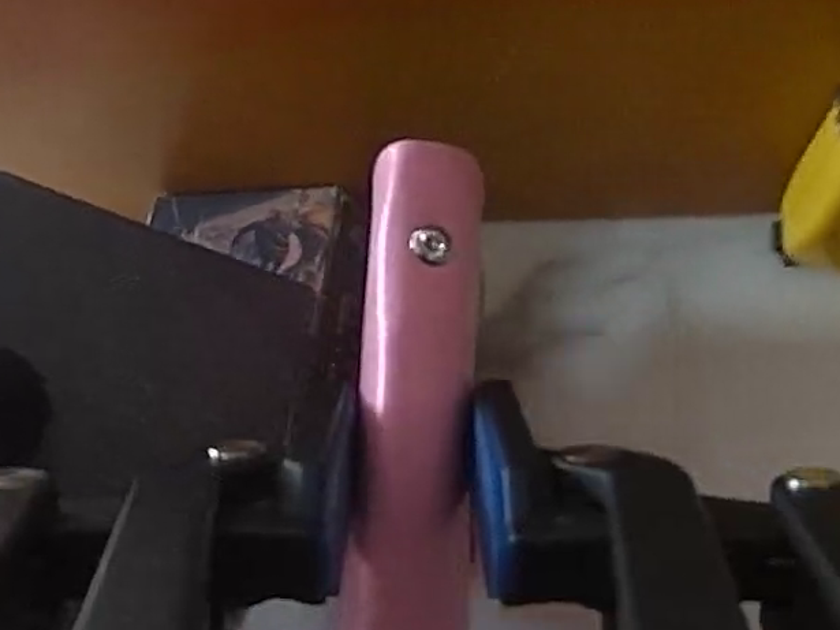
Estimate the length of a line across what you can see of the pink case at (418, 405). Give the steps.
Actual size ≈ 1.3 cm
Edges: (361, 402), (466, 408)
Size in the image = √((466 - 361)² + (408 - 402)²) = 105 px
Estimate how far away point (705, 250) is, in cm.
23.4
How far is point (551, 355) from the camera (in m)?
0.234
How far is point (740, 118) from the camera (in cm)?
20.0
